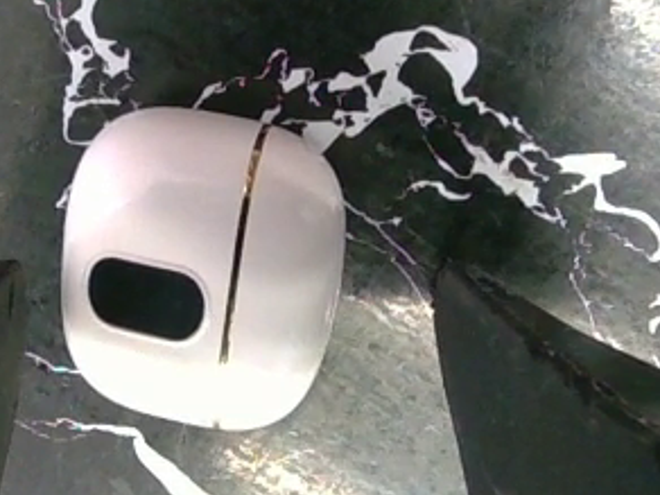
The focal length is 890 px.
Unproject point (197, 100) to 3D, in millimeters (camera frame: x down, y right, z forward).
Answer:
(-25, -22, 146)

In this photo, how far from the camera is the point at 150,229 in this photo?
13.2 centimetres

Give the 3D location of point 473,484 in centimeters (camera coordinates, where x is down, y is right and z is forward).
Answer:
(3.4, 2.0, 13.4)

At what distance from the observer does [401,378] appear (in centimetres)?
16.6

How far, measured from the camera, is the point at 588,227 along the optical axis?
150 mm

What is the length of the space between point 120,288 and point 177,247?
0.012 m

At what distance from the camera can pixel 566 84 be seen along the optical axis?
0.140 metres

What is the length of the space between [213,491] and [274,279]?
66 mm

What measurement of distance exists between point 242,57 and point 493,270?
5.6 cm

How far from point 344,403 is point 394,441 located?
0.012m

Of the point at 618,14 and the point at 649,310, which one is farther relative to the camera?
the point at 649,310

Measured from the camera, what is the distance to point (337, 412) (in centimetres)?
17.0

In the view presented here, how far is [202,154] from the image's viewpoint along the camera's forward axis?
0.427 ft

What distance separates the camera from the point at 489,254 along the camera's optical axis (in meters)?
0.154

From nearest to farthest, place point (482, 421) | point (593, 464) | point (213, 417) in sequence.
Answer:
point (593, 464) < point (482, 421) < point (213, 417)

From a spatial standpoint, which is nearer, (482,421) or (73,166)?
(482,421)

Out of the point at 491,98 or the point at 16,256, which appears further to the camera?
the point at 16,256

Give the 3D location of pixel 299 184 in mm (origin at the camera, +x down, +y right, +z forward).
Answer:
(-10, -5, 133)

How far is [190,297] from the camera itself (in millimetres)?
135

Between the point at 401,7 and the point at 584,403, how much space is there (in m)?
0.071

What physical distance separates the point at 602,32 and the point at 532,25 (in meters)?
0.010

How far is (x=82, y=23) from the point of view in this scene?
0.142 m

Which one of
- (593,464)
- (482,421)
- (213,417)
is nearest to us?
(593,464)
